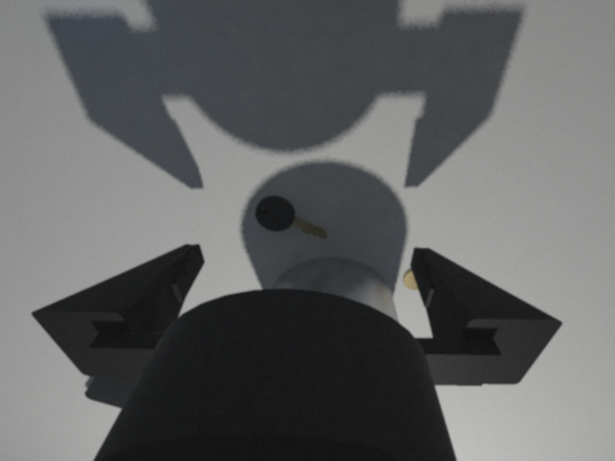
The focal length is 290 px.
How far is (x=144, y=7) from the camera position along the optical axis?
0.118 metres

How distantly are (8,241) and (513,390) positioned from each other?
42.7cm

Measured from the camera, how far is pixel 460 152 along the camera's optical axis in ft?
0.470

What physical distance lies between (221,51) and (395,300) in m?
0.182

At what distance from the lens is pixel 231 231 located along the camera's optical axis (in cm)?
18.0

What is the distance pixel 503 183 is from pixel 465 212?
2.4 cm

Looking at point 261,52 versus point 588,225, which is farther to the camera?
point 588,225

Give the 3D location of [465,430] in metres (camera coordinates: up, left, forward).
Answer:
(-0.236, -0.188, 0.331)

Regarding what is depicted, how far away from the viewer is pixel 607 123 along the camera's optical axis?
0.429ft

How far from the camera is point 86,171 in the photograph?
16.1cm

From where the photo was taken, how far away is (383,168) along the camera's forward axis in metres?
0.151

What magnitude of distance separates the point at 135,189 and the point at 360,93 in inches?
5.14

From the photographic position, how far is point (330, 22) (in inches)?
4.59

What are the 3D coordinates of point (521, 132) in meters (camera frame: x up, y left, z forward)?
(0.048, -0.105, 0.136)

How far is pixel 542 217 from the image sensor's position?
6.39 inches
